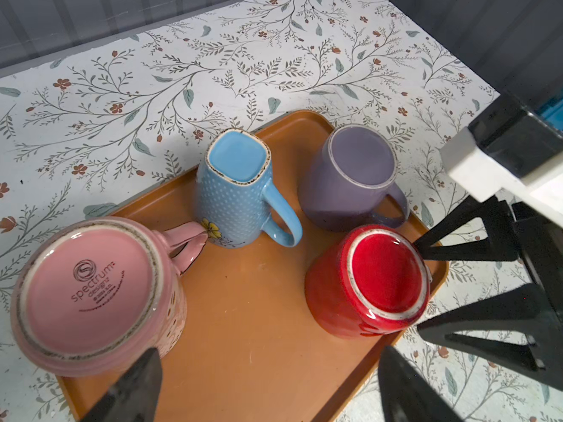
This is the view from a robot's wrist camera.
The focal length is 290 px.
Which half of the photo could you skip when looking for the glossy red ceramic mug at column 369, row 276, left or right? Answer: Left
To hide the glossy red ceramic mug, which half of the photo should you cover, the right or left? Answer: Right
